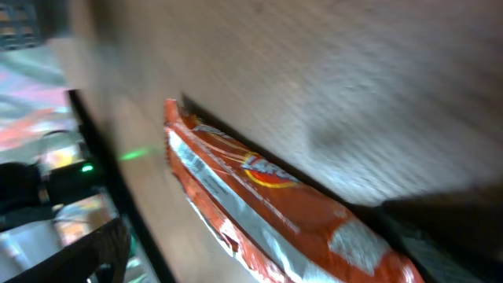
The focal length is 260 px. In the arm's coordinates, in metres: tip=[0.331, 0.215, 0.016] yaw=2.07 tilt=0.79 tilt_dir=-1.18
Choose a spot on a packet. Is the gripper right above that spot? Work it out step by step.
Packet: pixel (267, 196)
Going straight down, the gripper lands at: (271, 219)
Gap right in the picture ≈ -0.008 m
Gap up in the picture ≈ 0.004 m
Picture right, in the arm's axes = (cos(yaw), sin(yaw)) = (cos(2.07), sin(2.07)) = (-0.479, 0.878)
Picture up, in the arm's axes = (-sin(yaw), cos(yaw)) = (-0.878, -0.479)
Move = gap right × picture right + gap up × picture up = -0.008 × (-0.479, 0.878) + 0.004 × (-0.878, -0.479) = (0.000, -0.009) m
New position = tip + move = (0.331, 0.215) + (0.000, -0.009) = (0.331, 0.206) m
Distance to move = √(0.000² + (-0.009)²) = 0.009 m
Lined up (within 0.02 m)? 0.009 < 0.02, so yes
